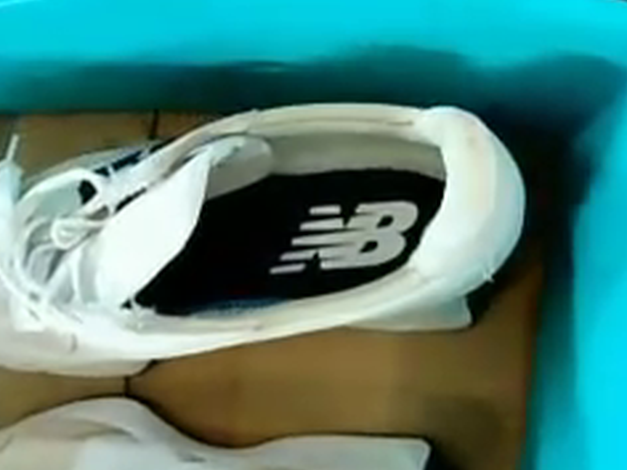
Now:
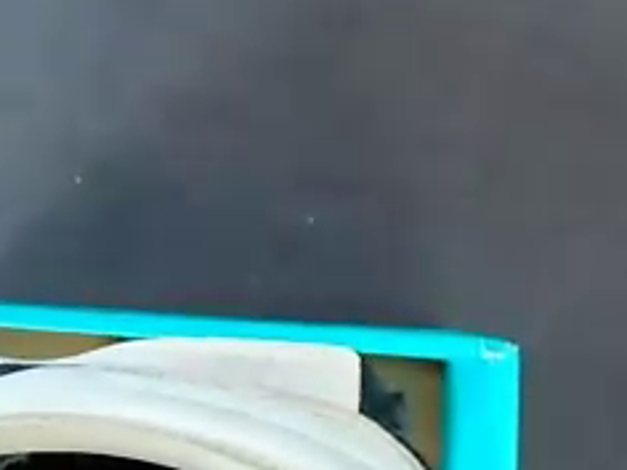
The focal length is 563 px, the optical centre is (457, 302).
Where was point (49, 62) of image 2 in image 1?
out of view
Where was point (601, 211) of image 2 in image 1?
out of view
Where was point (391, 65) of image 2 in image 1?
out of view
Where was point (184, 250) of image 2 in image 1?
hidden
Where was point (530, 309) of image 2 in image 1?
out of view
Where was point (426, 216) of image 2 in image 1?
hidden
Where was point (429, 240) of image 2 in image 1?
hidden
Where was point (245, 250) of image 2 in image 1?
hidden
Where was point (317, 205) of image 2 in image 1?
out of view
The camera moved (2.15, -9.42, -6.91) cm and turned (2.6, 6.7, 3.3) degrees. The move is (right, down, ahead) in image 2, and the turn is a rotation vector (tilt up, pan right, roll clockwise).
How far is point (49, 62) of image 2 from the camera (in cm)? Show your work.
In image 1: out of view, so can't triangulate
Estimated depth ~ 30.9 cm
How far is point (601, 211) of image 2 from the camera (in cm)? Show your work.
In image 1: out of view, so can't triangulate
Estimated depth ~ 38.0 cm
